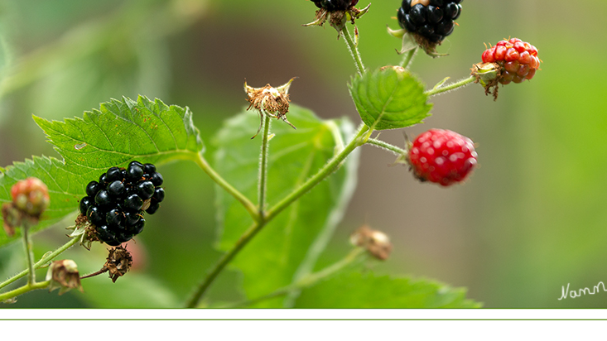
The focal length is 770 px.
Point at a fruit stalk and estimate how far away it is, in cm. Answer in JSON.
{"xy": [277, 210], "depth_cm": 19.8}
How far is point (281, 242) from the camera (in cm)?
25.0
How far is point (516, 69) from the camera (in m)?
0.193
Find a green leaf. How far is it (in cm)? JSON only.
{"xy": [93, 156], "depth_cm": 19.3}
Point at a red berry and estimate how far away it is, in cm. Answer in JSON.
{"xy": [442, 156], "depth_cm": 18.0}
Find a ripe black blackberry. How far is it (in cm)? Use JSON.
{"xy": [122, 201], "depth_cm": 18.2}
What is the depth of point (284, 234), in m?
0.250
